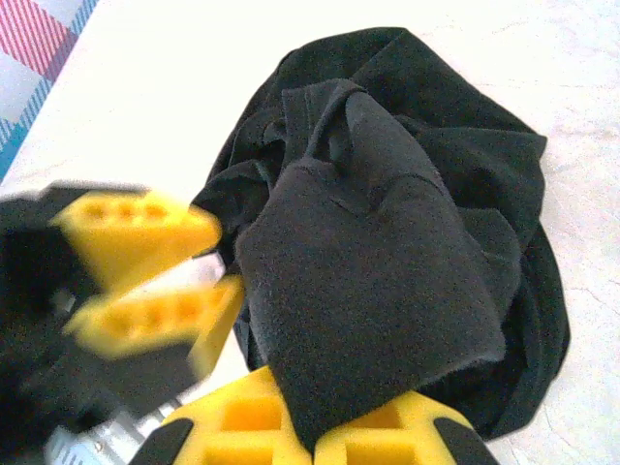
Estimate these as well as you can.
Looking at point (x=409, y=119) and point (x=66, y=385), what sits nearer the lens is point (x=66, y=385).
The camera is separated from point (x=19, y=17) by 551 mm.
In this image, the depth of point (x=456, y=75) is roughly 308 mm.
Straight-line distance, point (x=66, y=385) to point (x=409, y=119): 262 mm.
The photo places point (x=511, y=245) at a depth of 220 mm.
The real-world distance between point (x=616, y=288) and point (x=19, y=17) is approximately 780 mm.
